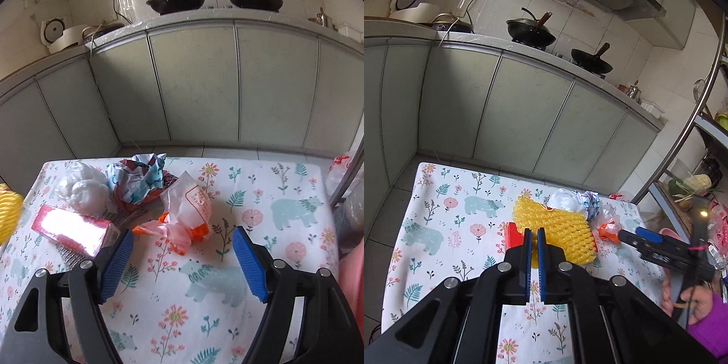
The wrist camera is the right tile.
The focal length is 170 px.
Input: Find the real distance, not the image one, between pixel (517, 165) and pixel (431, 88).
Output: Roughly 71.7 cm.
Input: Which one is more in the foreground, pixel (517, 165) or pixel (431, 88)?
Output: Pixel (431, 88) is the nearer one.
Input: What distance is pixel (489, 140) from the camera at?
Output: It's about 95.3 cm away.
Input: Could you check which is nearer to the camera, pixel (672, 223) or pixel (407, 219)?
Output: Pixel (407, 219) is the nearer one.
Input: In this picture, how far from the camera is pixel (515, 214)?
Output: Depth: 15.0 cm.
Input: camera to pixel (679, 232) distance pls
Output: Close to 50.6 cm.
